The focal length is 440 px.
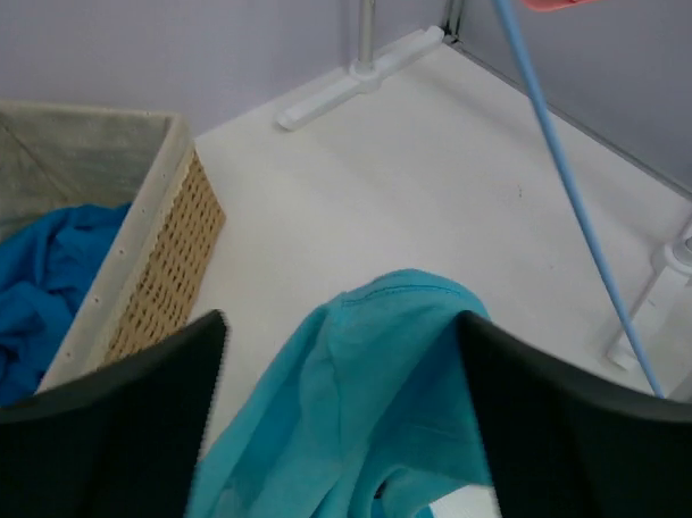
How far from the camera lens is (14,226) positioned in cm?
54.4

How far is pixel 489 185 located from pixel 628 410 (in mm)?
611

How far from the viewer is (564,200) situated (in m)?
0.622

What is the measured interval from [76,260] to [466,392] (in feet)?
1.562

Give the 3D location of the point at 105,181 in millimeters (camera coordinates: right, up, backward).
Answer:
(-311, 100, -571)

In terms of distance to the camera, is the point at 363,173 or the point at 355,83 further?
the point at 355,83

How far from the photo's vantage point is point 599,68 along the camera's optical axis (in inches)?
27.42

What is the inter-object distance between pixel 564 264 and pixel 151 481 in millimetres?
572

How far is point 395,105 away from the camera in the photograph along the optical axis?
0.743 metres

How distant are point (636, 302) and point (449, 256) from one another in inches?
9.05

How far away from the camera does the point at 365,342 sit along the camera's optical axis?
0.453 ft

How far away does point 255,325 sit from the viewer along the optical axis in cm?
53.4

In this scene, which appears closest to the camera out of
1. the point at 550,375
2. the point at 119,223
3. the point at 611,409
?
the point at 611,409

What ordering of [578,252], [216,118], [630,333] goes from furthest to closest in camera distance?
1. [216,118]
2. [578,252]
3. [630,333]

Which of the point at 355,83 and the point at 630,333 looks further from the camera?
the point at 355,83

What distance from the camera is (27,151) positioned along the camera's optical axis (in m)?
0.538

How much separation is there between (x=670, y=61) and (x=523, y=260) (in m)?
0.359

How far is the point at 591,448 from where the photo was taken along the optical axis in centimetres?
7.0

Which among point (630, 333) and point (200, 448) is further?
point (630, 333)

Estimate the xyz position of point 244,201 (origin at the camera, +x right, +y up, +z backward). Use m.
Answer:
(-0.146, 0.083, -0.641)

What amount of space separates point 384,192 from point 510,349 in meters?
0.547

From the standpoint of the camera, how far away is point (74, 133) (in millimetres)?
509

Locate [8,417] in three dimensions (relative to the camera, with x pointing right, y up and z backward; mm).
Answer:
(-49, -23, -64)
